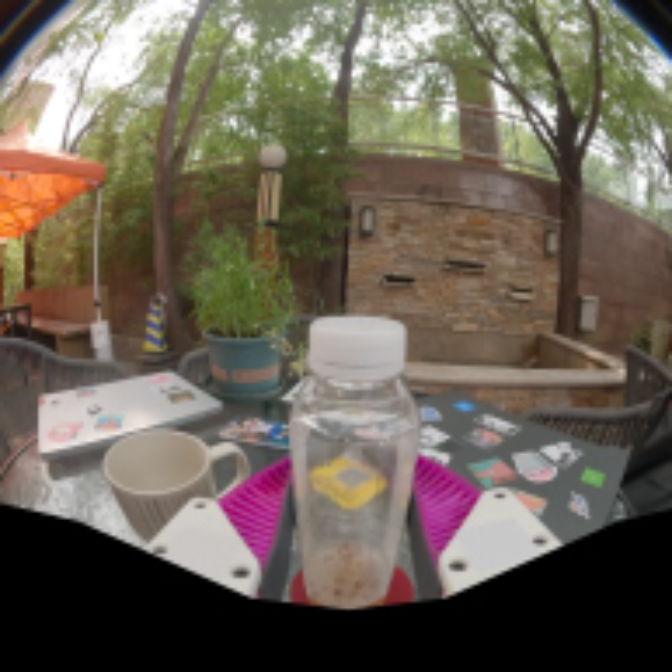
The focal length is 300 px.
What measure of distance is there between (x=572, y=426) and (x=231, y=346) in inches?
26.84

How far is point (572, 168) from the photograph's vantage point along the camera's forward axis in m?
2.278

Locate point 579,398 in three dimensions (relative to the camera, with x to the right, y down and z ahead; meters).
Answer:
(1.538, 0.407, 1.429)

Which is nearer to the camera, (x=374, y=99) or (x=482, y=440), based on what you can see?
(x=482, y=440)

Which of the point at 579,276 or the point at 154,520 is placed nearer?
the point at 154,520

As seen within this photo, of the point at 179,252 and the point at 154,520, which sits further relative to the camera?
the point at 179,252

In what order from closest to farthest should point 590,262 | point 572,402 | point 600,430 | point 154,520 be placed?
point 154,520, point 600,430, point 572,402, point 590,262

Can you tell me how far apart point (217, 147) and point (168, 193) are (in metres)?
0.697

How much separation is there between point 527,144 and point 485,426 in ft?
13.044

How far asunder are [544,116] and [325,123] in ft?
8.731

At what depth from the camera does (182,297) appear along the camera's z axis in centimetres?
299.6

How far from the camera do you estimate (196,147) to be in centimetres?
251.0

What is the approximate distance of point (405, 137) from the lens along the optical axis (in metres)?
2.826

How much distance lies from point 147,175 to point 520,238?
4.274m

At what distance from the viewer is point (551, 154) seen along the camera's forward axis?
93.46 inches

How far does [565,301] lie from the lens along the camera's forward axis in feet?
9.382

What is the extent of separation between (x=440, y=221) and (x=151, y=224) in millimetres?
3125

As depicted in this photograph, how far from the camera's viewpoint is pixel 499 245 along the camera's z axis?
2.906m

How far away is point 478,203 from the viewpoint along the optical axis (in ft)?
9.418

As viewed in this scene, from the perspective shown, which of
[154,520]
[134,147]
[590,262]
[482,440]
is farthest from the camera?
[590,262]

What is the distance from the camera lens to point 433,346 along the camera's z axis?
3.181m

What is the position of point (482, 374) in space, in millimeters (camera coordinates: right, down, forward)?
(829, 220, 1584)

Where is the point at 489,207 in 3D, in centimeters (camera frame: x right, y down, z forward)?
(167.8, -142.7, 283.5)
